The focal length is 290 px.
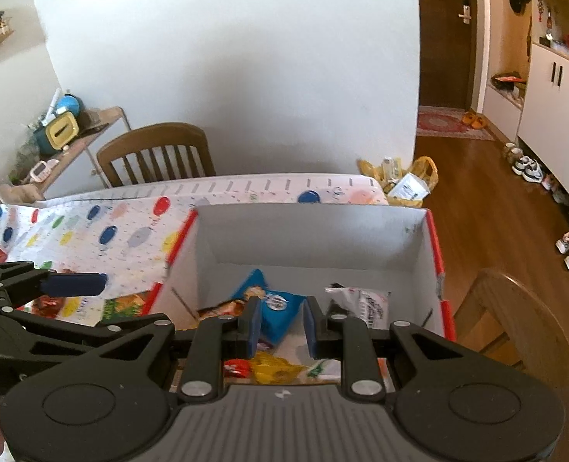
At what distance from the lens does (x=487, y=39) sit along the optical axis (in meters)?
1.61

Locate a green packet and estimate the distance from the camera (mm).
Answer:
(125, 305), 365 mm

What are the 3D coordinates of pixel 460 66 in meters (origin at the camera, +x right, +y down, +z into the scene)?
(1.625, -1.525, 1.982)

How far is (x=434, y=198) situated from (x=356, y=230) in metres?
1.46

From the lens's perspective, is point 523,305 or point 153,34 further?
point 153,34

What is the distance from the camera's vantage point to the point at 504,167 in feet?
5.39

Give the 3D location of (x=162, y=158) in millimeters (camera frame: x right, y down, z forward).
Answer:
(-421, -253, 919)

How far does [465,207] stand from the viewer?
1.44m

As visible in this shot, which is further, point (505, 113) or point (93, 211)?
point (505, 113)

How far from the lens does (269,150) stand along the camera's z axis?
1232 millimetres

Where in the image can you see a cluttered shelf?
[65, 131]

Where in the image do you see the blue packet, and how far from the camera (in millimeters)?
[281,309], 312 millimeters

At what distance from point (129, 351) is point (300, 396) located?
0.174ft

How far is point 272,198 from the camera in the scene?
0.49 meters

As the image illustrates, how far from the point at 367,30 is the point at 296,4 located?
0.27 m

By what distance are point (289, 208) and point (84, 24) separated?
1.33m

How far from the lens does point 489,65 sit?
5.824 feet

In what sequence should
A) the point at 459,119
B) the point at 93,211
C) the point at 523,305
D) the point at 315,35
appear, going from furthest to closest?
the point at 459,119 → the point at 315,35 → the point at 93,211 → the point at 523,305

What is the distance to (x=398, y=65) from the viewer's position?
0.89m

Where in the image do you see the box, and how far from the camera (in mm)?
(312, 232), 338 mm

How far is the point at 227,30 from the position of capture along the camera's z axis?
865 millimetres
